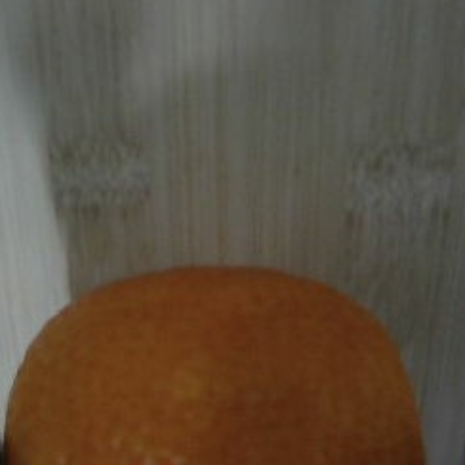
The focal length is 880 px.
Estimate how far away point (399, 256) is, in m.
0.168
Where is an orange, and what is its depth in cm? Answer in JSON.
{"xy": [216, 427], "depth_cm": 12.5}
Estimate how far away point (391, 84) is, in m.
0.151
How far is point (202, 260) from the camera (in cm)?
17.3
